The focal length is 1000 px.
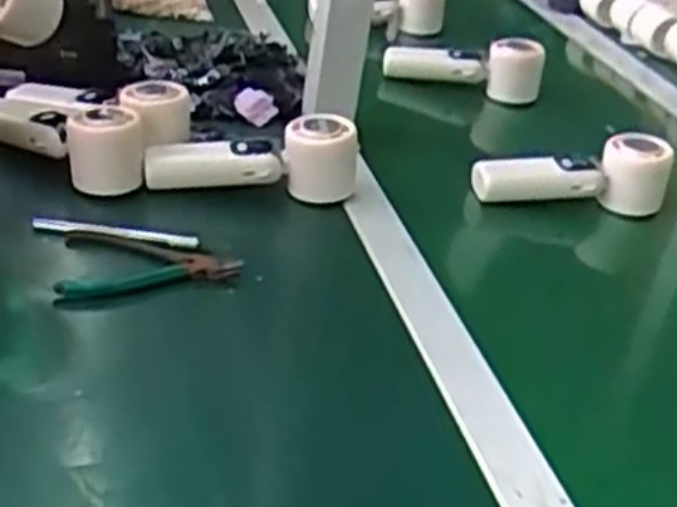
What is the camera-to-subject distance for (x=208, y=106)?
35.83 inches

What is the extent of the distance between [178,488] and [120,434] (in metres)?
0.049

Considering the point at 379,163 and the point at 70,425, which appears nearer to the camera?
the point at 70,425

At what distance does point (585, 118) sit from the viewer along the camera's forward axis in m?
1.156

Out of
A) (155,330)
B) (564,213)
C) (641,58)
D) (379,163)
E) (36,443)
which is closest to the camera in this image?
(36,443)

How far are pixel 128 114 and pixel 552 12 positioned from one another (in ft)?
2.772

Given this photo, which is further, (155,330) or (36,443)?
(155,330)

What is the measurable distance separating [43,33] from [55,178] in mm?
123

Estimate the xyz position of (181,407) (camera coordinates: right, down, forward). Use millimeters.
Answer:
(-89, 87, 557)

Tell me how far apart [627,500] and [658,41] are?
56.9 centimetres

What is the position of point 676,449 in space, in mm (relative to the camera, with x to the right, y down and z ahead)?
(383, 223, 1142)

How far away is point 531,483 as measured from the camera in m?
0.543

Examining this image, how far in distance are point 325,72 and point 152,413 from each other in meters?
0.485

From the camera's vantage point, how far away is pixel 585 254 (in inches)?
35.93

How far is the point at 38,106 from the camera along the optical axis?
0.805m

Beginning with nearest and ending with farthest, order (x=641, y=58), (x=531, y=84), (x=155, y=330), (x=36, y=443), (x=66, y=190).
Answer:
1. (x=36, y=443)
2. (x=155, y=330)
3. (x=66, y=190)
4. (x=531, y=84)
5. (x=641, y=58)

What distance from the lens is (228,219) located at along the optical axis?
79.1 cm

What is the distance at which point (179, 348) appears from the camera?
1.990 feet

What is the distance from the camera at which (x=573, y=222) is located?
0.878m

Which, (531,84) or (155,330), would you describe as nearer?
(155,330)

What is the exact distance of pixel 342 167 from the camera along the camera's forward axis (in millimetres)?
782

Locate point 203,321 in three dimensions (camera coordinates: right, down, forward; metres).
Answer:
(-0.086, 0.043, 0.631)

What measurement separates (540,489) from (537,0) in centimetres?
104.6
